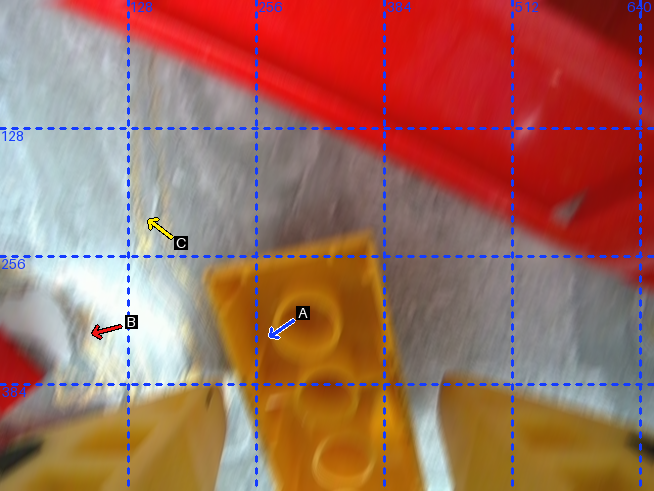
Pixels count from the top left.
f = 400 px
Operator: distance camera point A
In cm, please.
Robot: I'd say 8.9 cm.
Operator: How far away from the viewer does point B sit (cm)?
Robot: About 10.1 cm from the camera.
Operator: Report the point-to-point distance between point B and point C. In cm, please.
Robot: I get 3.4 cm.
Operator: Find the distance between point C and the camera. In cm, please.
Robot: I'd say 9.3 cm.
